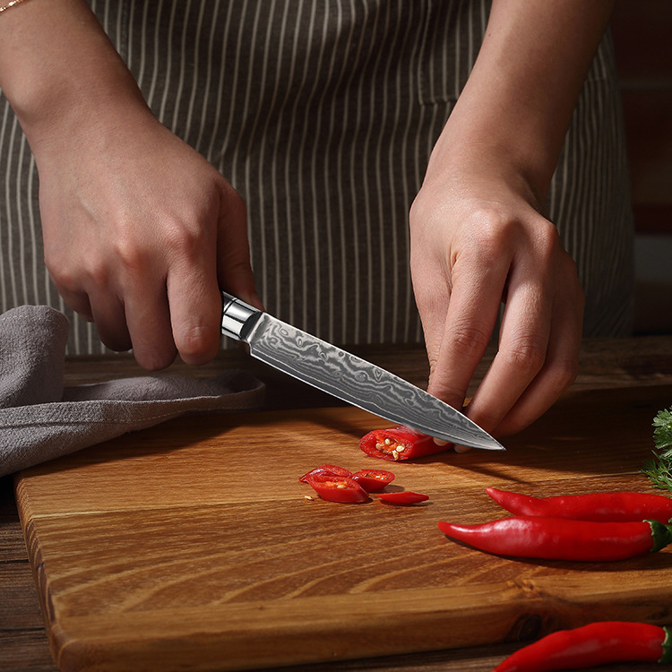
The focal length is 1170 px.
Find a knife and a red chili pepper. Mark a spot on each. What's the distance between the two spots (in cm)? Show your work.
Knife: pixel (348, 375), depth ~ 55.5 cm
Red chili pepper: pixel (399, 443), depth ~ 54.8 cm
Difference across the image ~ 4.0 cm
Depth difference = 55.5 - 54.8 = 0.7 cm
Distance = sqrt(difference across the image**2 + depth difference**2) = sqrt(4.0**2 + 0.7**2) = 4.1 cm
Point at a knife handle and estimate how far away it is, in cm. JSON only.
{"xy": [237, 317], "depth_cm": 57.5}
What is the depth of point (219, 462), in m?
0.540
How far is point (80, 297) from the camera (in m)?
0.601
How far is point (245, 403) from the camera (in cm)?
59.9
